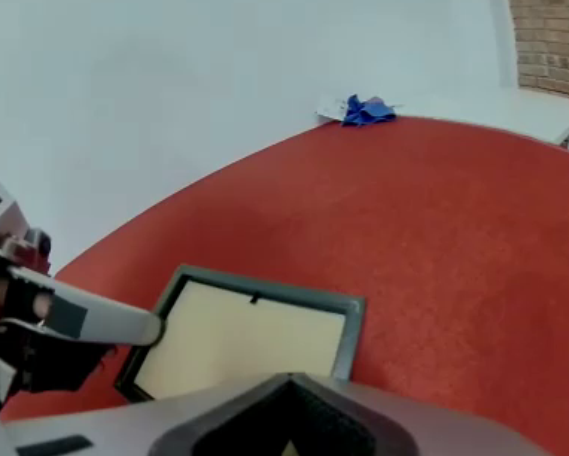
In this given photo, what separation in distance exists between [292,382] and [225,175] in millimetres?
586

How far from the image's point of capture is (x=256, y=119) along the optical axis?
66.9 centimetres

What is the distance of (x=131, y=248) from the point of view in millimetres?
435

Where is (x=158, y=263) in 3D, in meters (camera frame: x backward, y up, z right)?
(-0.326, -0.051, -0.200)

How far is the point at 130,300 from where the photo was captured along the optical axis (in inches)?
10.62

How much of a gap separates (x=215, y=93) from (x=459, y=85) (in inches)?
43.13

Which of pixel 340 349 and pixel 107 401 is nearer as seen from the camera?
pixel 340 349

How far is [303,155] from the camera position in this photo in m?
0.509

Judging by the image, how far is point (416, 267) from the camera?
166 millimetres

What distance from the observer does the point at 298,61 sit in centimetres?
63.5

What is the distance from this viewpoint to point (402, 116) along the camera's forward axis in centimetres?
56.1

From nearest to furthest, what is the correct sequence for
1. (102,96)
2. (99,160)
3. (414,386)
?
(414,386), (102,96), (99,160)

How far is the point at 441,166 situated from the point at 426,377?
0.294 metres

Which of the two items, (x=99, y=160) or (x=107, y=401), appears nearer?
(x=107, y=401)

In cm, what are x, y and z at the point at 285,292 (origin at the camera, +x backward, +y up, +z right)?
(-14.3, -4.2, 0.0)

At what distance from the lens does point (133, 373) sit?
0.425ft

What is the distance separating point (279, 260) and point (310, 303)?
0.325 ft

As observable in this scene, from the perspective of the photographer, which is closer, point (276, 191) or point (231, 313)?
point (231, 313)

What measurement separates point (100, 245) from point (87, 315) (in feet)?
2.130

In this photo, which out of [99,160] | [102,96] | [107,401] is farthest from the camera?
[99,160]

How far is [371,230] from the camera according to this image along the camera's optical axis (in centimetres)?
22.3

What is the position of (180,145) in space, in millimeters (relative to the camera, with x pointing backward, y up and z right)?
(-620, 248, -299)

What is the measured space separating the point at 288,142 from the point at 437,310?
633 millimetres
